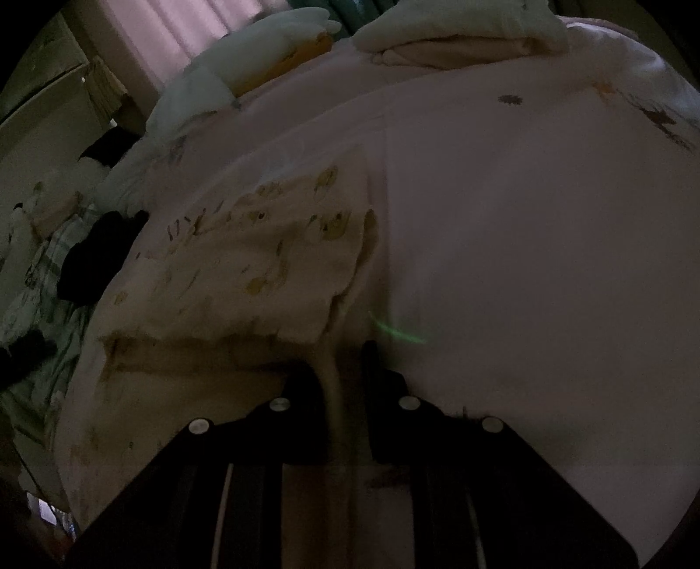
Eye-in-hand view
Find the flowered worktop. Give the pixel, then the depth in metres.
No flowered worktop in view, so I can't say.
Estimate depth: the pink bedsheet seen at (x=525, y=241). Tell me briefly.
It's roughly 0.096 m from the lens.
